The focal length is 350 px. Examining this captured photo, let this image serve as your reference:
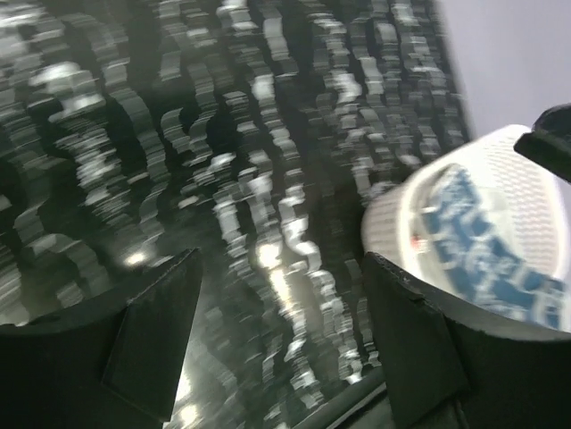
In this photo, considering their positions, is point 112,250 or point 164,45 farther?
point 164,45

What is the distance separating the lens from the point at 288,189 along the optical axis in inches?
15.33

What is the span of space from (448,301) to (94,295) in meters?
0.279

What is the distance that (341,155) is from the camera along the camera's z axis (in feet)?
1.426

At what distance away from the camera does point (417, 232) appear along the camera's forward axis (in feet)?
1.254

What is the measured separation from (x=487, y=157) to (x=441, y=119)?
0.101 metres

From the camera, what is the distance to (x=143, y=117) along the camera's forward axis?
0.316 meters

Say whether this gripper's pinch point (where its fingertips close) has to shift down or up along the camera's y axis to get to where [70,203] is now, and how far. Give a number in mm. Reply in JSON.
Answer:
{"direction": "up", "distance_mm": 31}

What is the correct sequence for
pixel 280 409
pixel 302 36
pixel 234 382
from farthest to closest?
1. pixel 302 36
2. pixel 280 409
3. pixel 234 382

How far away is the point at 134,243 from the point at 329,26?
1.180 feet

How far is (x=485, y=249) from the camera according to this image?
0.452 metres

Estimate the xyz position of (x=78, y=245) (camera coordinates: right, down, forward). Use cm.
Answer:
(-16.9, 2.2, 28.0)

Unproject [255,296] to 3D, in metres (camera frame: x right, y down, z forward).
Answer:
(-0.032, 0.080, 0.356)

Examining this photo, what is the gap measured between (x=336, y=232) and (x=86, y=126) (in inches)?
11.01

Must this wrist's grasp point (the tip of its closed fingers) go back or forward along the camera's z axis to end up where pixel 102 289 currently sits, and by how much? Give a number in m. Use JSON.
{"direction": "forward", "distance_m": 0.136}

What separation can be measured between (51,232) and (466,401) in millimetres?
302

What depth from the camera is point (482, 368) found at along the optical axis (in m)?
0.060

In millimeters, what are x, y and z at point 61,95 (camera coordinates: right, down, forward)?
(-186, -101, 284)

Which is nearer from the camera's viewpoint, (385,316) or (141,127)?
(385,316)

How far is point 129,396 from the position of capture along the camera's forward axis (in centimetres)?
8.3

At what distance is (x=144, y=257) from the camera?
12.00 inches

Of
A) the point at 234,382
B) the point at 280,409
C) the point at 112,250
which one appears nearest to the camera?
the point at 112,250

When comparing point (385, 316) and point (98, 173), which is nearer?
point (385, 316)

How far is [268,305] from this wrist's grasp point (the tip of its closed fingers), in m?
0.226

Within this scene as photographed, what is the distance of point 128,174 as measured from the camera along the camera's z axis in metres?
0.305

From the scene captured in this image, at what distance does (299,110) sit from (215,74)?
0.104 metres

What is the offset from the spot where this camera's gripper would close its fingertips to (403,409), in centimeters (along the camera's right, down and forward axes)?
(3.6, 3.6, -5.0)
